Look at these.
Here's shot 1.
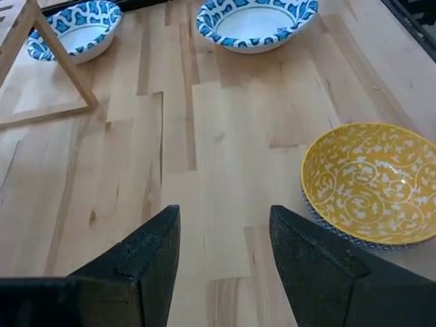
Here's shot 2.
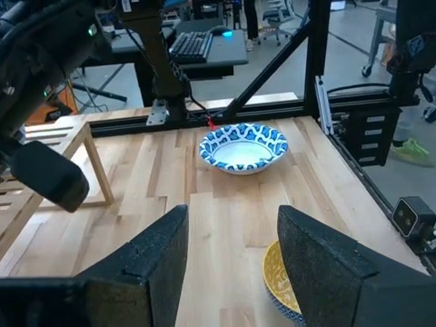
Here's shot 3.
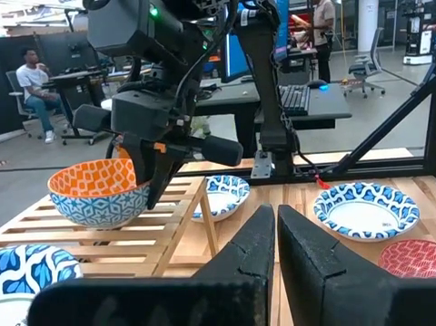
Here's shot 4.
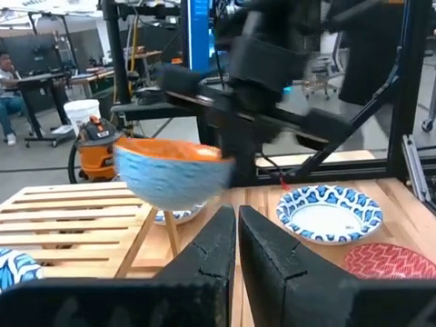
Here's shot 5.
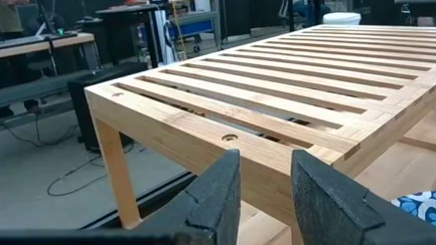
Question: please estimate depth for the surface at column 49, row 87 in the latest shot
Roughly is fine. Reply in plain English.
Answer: Estimated at 96 inches.

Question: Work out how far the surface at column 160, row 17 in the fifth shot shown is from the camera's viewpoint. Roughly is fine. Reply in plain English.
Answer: Approximately 134 inches.

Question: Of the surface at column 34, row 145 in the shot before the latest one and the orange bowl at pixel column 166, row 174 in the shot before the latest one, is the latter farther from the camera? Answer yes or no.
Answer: No

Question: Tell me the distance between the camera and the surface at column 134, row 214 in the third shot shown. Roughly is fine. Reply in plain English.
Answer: Approximately 14 inches.

